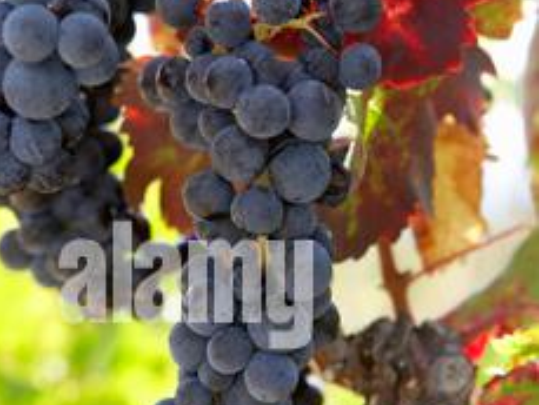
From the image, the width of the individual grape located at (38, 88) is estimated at 15 millimeters.
